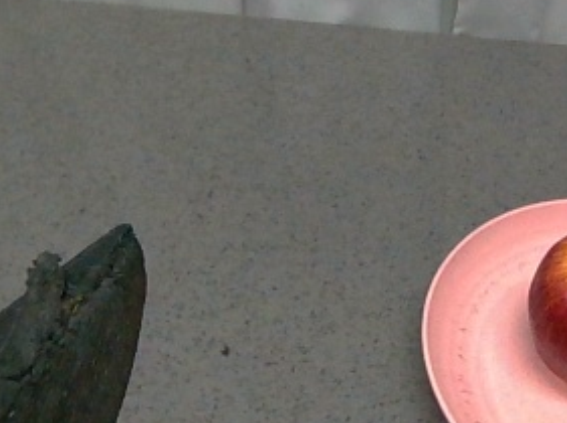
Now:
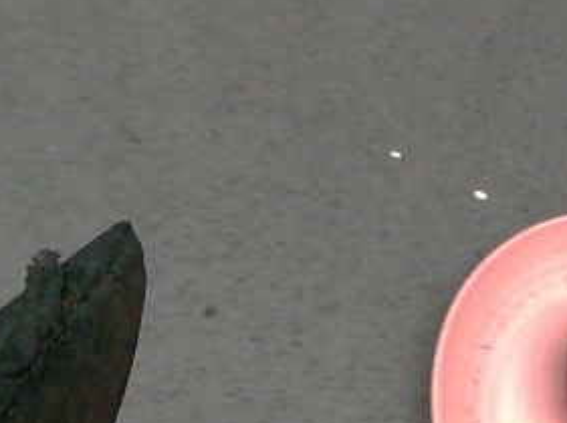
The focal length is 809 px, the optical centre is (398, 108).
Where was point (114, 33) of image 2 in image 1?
[95, 156]
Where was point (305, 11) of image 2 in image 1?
[256, 109]
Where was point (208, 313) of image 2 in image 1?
[225, 352]
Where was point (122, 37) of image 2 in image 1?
[103, 158]
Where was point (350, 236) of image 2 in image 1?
[332, 272]
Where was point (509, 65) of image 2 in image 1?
[438, 119]
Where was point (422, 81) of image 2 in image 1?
[367, 144]
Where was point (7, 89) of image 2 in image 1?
[12, 216]
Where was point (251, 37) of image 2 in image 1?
[214, 138]
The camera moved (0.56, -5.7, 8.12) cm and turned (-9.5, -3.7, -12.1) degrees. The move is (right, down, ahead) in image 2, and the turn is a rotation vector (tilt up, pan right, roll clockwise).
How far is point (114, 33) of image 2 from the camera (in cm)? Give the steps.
In image 1: (95, 156)
Lens distortion: small
Without the rotation = (95, 156) rotated by (9.5, 3.7, 12.1) degrees = (161, -36)
Parallax in y = -36 − 33 = -69 px
Pixels from centre = -36 − 108 = -144 px
Depth = (focal length × move down − pixels from centre × move ahead) / parallax = (809 × (-5.7) − (-144) × 8.12) / (-69) = (-4611.3 − (-1169.28)) / (-69) = -3442.02 / (-69) = 49.9 cm
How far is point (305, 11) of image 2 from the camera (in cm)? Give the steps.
In image 1: (256, 109)
Lens distortion: small
Without the rotation = (256, 109) rotated by (9.5, 3.7, 12.1) degrees = (324, -50)
Parallax in y = -50 − 11 = -61 px
Pixels from centre = -50 − 108 = -158 px
Depth = (focal length × move down − pixels from centre × move ahead) / parallax = (809 × (-5.7) − (-158) × 8.12) / (-61) = (-4611.3 − (-1282.96)) / (-61) = -3328.34 / (-61) = 54.6 cm
